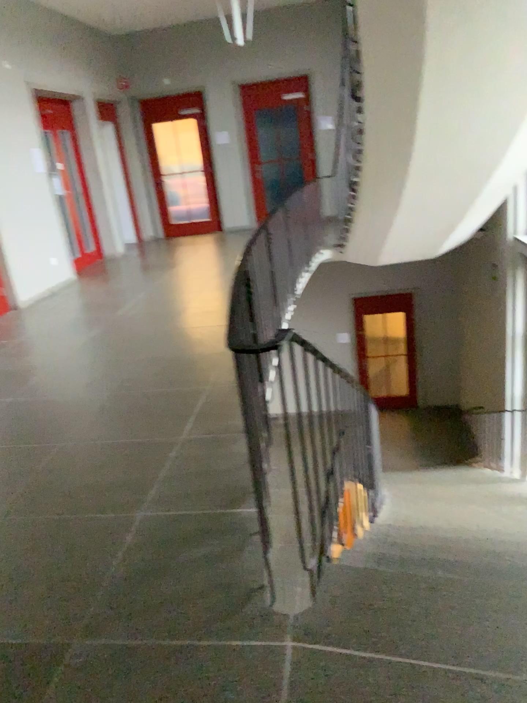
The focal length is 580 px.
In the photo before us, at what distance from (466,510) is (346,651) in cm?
238

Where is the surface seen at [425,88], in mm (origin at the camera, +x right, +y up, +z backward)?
(1083, 1698, -3877)

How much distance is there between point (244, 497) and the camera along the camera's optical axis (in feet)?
8.14

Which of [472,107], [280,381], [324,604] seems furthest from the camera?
[472,107]

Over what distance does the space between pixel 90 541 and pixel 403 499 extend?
2.73m

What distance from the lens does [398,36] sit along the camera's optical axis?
11.2 feet

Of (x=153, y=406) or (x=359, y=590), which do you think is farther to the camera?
(x=153, y=406)

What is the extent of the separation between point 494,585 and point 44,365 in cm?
355

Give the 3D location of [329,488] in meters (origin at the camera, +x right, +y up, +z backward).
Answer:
(0.30, -0.65, -2.63)

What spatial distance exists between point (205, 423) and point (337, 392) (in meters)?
0.75

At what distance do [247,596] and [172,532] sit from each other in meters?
0.47

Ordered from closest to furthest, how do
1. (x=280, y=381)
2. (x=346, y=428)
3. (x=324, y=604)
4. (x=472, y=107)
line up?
(x=324, y=604), (x=280, y=381), (x=346, y=428), (x=472, y=107)

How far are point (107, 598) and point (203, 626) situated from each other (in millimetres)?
384

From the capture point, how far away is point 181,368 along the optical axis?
4.04 m

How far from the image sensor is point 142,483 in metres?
2.69

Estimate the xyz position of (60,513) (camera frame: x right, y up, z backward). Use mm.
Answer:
(-874, -735, -2529)

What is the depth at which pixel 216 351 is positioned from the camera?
169 inches

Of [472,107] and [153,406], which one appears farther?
[472,107]

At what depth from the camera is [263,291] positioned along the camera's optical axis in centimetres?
412

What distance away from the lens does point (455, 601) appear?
5.97ft

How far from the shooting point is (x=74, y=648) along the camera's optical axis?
1.81 m

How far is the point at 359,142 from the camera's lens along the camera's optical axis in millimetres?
4570
